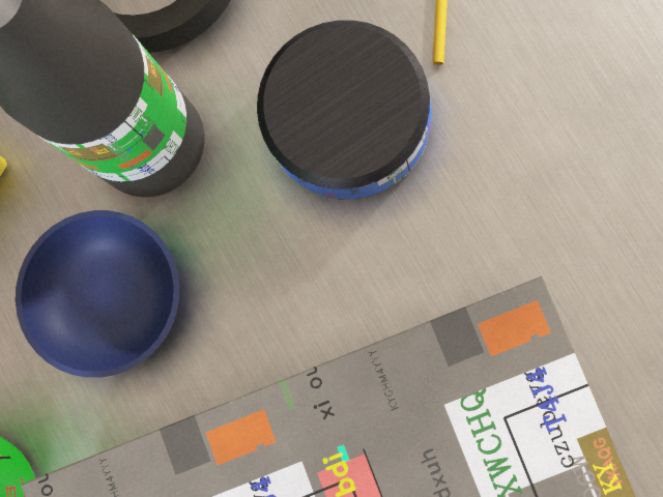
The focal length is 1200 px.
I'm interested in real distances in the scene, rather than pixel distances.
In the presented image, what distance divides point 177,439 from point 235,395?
0.327 ft

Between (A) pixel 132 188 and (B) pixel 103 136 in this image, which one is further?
(A) pixel 132 188

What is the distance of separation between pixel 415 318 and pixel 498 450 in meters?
0.122

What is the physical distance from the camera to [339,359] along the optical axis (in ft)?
1.641

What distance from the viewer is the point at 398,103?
1.896 feet

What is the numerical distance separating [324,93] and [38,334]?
185 mm

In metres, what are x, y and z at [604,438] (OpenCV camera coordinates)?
(0.110, 0.077, 0.482)

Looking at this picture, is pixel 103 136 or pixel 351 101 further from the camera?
pixel 351 101

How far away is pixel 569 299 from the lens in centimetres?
58.9

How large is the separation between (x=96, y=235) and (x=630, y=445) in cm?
28.4

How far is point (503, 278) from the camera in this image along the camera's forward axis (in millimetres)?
594

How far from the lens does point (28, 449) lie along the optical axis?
60.9cm

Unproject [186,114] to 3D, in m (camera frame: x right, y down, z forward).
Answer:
(-0.070, -0.065, 0.586)

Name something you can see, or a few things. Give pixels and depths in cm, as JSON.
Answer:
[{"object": "can", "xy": [345, 109], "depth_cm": 58.1}, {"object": "bowl", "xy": [97, 293], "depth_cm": 61.3}]

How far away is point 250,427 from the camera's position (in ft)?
1.641

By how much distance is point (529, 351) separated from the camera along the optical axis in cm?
49.1

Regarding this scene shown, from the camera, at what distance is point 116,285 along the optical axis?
61.3 cm
